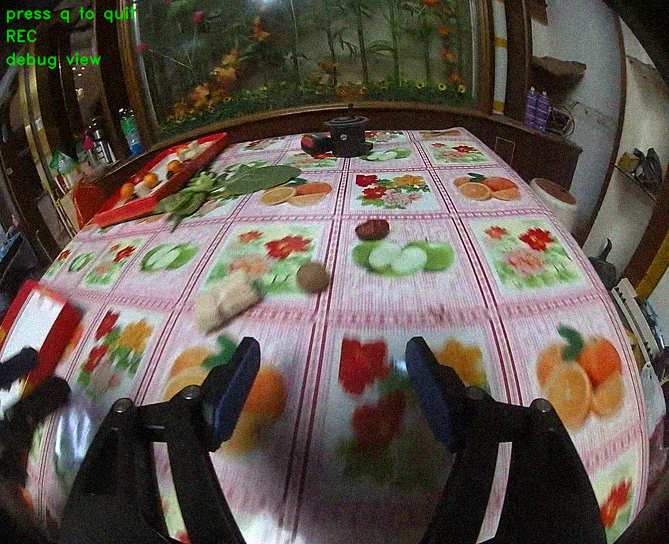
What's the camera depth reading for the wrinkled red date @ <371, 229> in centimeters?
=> Around 22.1 centimeters.
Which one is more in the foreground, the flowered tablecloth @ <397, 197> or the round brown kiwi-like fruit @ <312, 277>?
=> The round brown kiwi-like fruit.
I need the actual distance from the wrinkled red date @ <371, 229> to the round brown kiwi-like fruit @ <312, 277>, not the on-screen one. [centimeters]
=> Around 7.5 centimeters.
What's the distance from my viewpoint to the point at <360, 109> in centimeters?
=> Around 94.8 centimeters.
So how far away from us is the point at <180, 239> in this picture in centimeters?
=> Around 26.2 centimeters.
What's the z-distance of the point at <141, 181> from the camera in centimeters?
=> Around 42.8 centimeters.
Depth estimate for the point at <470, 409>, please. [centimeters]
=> Around 6.5 centimeters.
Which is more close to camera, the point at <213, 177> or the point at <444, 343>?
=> The point at <444, 343>.
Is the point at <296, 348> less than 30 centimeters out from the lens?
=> Yes.
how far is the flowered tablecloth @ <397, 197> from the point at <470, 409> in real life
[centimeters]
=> Around 25.1 centimeters.
